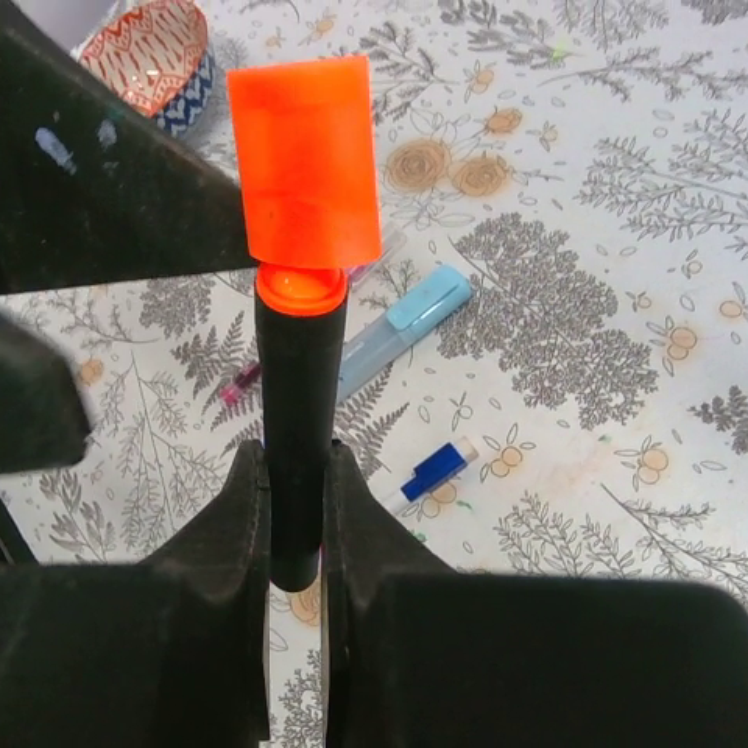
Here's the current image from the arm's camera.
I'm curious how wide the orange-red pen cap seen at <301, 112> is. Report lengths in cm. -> ~2.1 cm
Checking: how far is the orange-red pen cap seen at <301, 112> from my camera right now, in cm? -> ~8.7 cm
